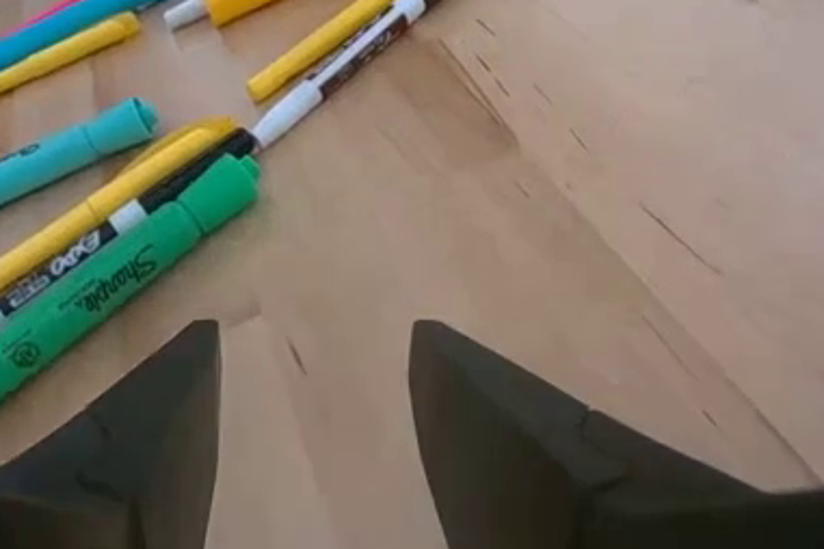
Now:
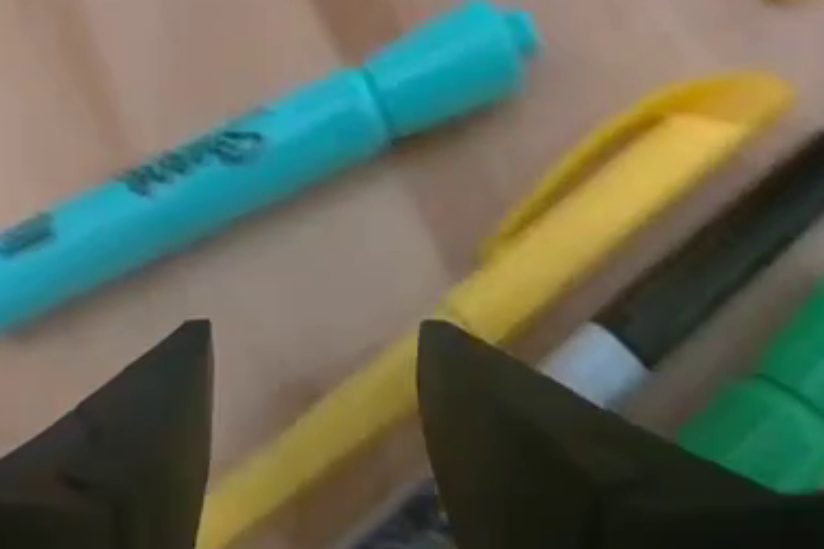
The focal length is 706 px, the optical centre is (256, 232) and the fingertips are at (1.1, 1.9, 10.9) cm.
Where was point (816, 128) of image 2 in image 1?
[235, 128]
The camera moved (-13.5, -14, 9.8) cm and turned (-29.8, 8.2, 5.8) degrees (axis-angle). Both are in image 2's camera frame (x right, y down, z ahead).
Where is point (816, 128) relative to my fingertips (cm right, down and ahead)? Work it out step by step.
Match in image 1: (235, 128)
Lens distortion: small
Without the rotation = (235, 128) rotated by (29.8, -8.2, -5.8) degrees = (75, -320)
Shift in x = 75 − 816 = -741 px
Pixels from centre = 75 − 256 = -181 px
Depth = (focal length × move right − pixels from centre × move ahead) / shift = (706 × (-13.5) − (-181) × 9.8) / (-741) = (-9531 − (-1773.8)) / (-741) = -7757.2 / (-741) = 10.5 cm
Right of the camera ≈ 8.5 cm
Down from the camera ≈ -1.6 cm
Offset = (right, down, depth) − fingertips = (8.5, -1.6, 10.5) − (1.1, 1.9, 10.9) = (7.4, -3.5, -0.4) cm
If I closed now, would that point be between the fingertips? no
